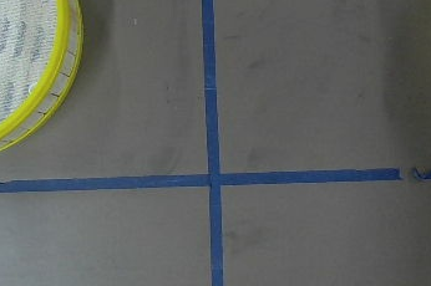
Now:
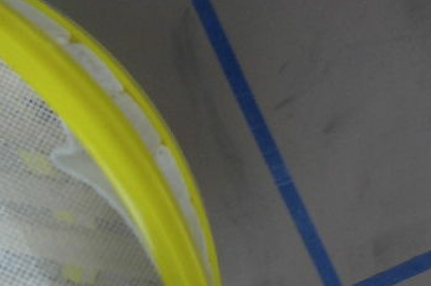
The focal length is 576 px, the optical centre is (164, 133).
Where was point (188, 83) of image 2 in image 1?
[176, 0]
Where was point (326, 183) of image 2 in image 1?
[237, 100]
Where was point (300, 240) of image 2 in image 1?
[205, 130]
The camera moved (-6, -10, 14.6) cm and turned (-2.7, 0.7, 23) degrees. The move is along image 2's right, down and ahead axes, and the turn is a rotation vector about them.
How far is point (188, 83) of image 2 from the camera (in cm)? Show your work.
Match in image 1: (176, 0)
Lens distortion: small
Corrected for the turn = (176, 0) rotated by (2.7, -0.7, -23) degrees = (110, -21)
Shift in y = -21 - 83 = -104 px
Pixels from centre = -21 - 133 = -154 px
Depth = (focal length * move down - pixels from centre * move ahead) / shift = (576 * (-10) - (-154) * 14.6) / (-104) = (-5760 - (-2248.4)) / (-104) = -3511.6 / (-104) = 33.8 cm
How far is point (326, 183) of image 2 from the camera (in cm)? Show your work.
Match in image 1: (237, 100)
Lens distortion: small
Corrected for the turn = (237, 100) rotated by (2.7, -0.7, -23) degrees = (206, 49)
Shift in y = 49 - 183 = -134 px
Pixels from centre = 49 - 133 = -84 px
Depth = (focal length * move down - pixels from centre * move ahead) / shift = (576 * (-10) - (-84) * 14.6) / (-134) = (-5760 - (-1226.4)) / (-134) = -4533.6 / (-134) = 33.8 cm
